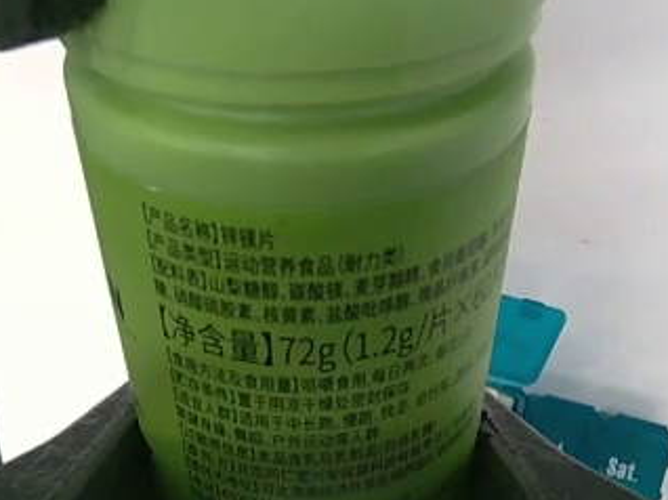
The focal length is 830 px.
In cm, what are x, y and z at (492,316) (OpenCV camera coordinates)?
(2.0, 0.8, 10.3)

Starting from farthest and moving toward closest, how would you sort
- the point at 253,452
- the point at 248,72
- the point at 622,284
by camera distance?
1. the point at 622,284
2. the point at 253,452
3. the point at 248,72

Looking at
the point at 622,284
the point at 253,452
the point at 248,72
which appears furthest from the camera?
the point at 622,284

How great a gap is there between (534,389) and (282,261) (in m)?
0.276

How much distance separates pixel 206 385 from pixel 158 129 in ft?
0.101

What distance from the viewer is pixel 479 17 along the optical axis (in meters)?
0.073

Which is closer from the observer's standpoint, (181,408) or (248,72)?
(248,72)

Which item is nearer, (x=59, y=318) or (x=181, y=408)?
(x=181, y=408)

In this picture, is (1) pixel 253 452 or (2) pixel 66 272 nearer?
(1) pixel 253 452

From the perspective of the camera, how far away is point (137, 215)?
0.082 m

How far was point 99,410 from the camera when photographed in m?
0.125

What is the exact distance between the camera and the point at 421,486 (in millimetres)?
104

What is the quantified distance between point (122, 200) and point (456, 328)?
1.55 inches

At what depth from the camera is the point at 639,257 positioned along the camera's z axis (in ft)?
1.110

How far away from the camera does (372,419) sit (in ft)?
0.306

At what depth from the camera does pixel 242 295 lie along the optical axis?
0.270ft

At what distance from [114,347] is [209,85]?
0.939 feet

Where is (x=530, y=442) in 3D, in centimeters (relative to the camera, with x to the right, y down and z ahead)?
(2.7, 2.6, 11.1)

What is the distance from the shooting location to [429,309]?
0.088 m

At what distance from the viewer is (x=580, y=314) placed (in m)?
0.337

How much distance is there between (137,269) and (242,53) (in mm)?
29

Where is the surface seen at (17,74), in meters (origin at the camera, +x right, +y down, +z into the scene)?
(-0.133, -0.074, 0.349)
